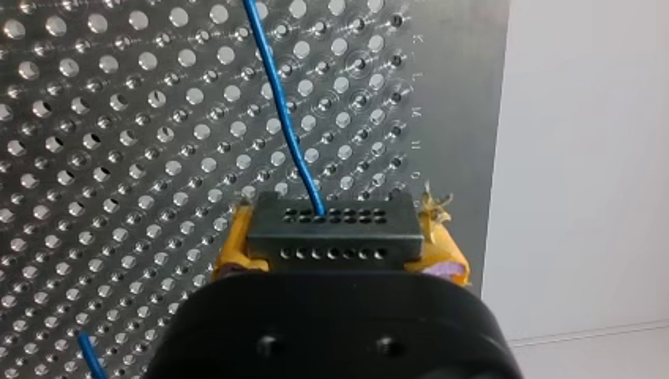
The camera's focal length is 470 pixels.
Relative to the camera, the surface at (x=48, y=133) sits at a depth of 28.7 centimeters.
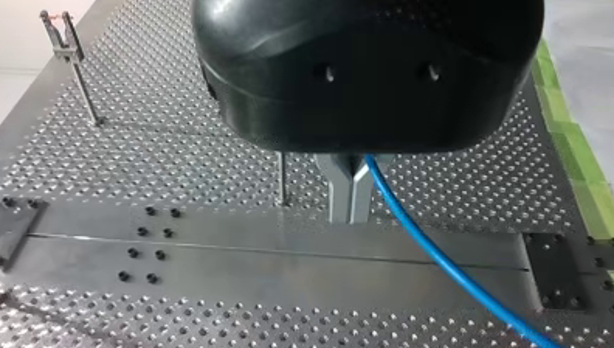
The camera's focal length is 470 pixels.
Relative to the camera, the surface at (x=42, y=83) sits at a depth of 74.3 centimeters.
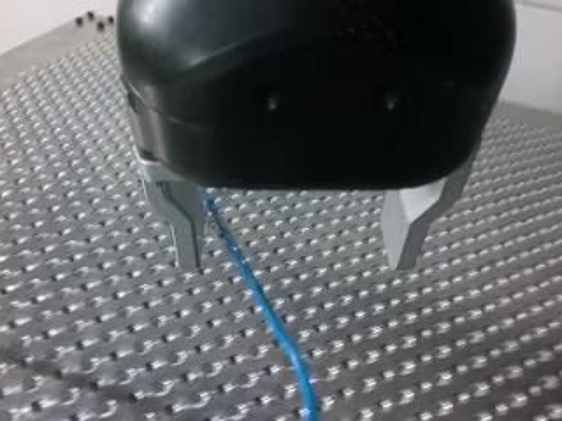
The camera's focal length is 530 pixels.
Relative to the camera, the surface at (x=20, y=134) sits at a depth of 44.3 centimeters.
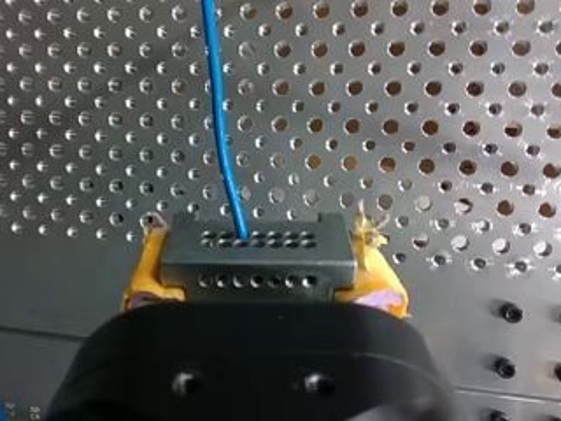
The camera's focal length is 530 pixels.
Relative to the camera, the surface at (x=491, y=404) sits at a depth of 29.1 centimeters.
